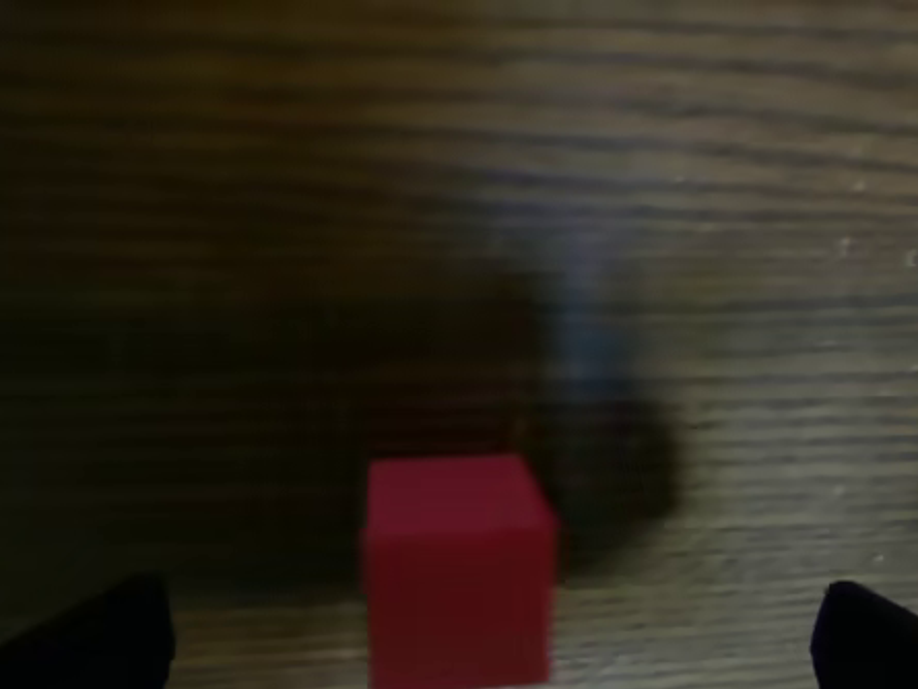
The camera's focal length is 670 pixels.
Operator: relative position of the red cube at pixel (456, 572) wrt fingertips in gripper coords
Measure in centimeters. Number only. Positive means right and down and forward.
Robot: [-0.4, -1.2, -0.3]
